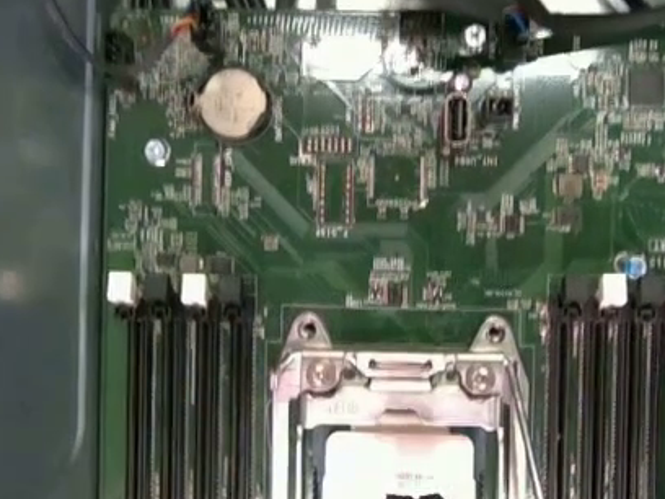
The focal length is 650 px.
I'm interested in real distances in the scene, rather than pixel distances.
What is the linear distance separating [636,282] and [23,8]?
0.17 m

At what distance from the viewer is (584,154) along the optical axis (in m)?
0.19

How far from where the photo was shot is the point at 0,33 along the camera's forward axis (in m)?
0.15

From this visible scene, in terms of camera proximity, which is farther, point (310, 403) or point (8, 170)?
point (310, 403)

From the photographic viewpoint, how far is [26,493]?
0.17 m

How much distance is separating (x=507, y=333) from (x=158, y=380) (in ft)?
0.34

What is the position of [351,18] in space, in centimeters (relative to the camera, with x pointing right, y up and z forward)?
(0.6, 6.9, 19.4)

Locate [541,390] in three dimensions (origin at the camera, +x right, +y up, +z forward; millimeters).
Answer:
(62, -42, 186)

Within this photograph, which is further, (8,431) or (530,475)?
(530,475)

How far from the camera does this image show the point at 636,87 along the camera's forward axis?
0.19 m

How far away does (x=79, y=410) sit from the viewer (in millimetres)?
193

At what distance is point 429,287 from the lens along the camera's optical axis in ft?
0.63

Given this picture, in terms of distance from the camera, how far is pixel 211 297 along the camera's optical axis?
0.19 meters

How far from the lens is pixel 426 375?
18.5 centimetres

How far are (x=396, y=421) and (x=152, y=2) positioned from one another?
15.3 cm

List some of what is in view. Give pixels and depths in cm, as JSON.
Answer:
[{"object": "green motherboard", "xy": [398, 196], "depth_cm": 19.2}, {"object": "silvery cpu cover", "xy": [395, 377], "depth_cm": 18.6}]

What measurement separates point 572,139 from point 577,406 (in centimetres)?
7.9
